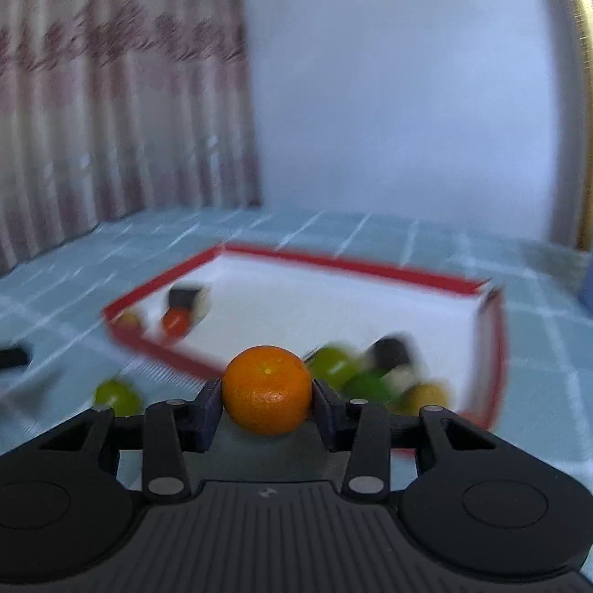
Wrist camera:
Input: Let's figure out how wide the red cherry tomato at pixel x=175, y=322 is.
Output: About 2.6 cm across.
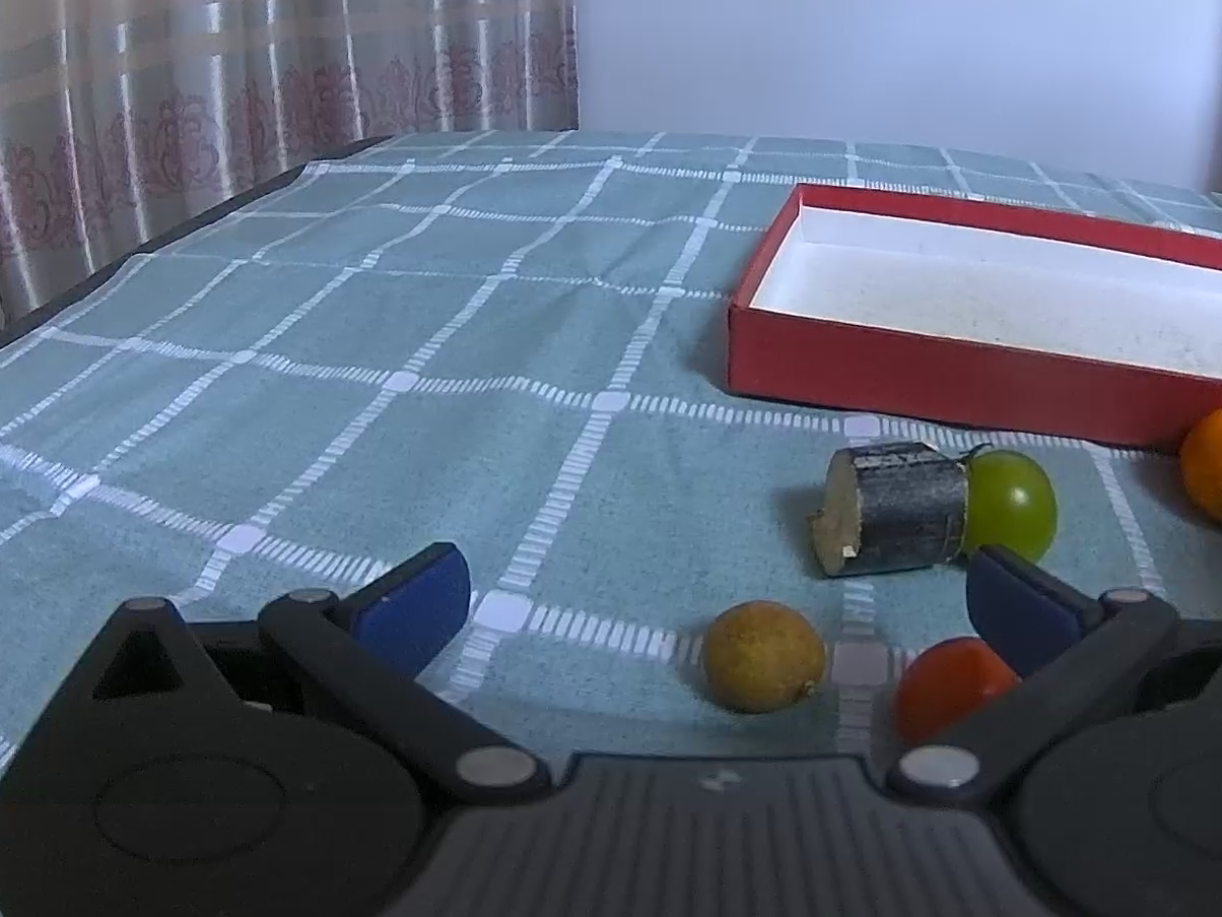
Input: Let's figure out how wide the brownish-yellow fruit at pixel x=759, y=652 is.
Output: About 2.7 cm across.
